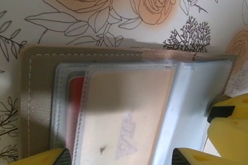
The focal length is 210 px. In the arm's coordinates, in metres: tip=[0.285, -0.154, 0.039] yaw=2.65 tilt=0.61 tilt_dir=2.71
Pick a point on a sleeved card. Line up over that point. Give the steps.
Sleeved card: pixel (121, 113)
Where the gripper would land: (104, 139)
Error right in the image: about 0.011 m
Error up in the image: about 0.011 m
Image right, in the arm's axes = (cos(yaw), sin(yaw)) = (cos(2.65), sin(2.65)) = (-0.882, 0.472)
Image up, in the arm's axes = (-sin(yaw), cos(yaw)) = (-0.472, -0.882)
Move = error right * image right + error up * image up = 0.011 * (-0.882, 0.472) + 0.011 * (-0.472, -0.882) = (-0.015, -0.005) m
Goal = tip + move = (0.285, -0.154) + (-0.015, -0.005) = (0.270, -0.159) m
Distance to move = sqrt((-0.015)^2 + (-0.005)^2) = 0.016 m
Lined up before moving (within 0.02 m)? 0.016 < 0.02, so yes
